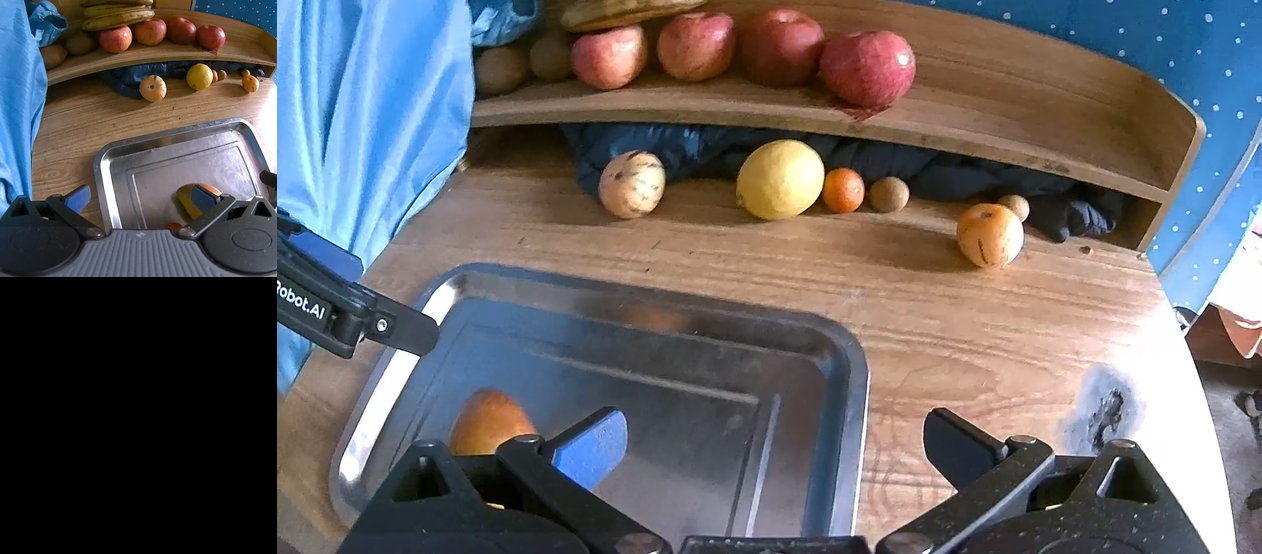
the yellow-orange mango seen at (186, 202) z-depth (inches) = 7.5
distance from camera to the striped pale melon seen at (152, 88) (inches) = 10.7
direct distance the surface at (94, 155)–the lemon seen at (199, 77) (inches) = 9.7
